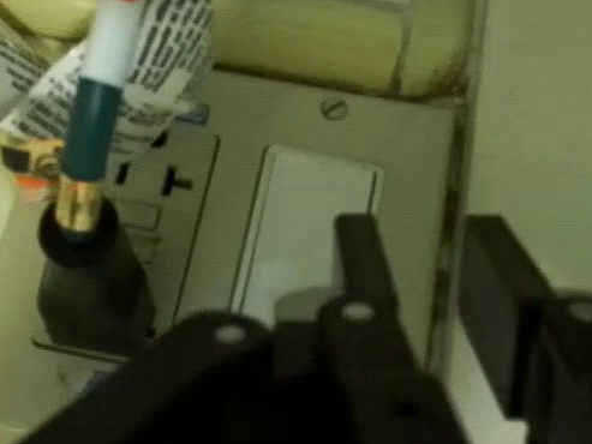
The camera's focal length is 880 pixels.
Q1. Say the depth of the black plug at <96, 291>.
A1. I'd estimate 7.6 inches.

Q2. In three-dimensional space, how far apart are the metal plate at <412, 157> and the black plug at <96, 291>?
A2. ~3.8 inches

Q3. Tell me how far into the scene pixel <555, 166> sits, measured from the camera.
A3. The camera is 9.2 inches from pixel <555, 166>.

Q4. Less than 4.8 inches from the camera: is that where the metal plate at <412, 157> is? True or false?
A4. false

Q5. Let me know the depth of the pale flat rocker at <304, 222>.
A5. Roughly 9.1 inches from the viewpoint.

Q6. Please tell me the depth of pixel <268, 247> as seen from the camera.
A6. That's 9.0 inches.

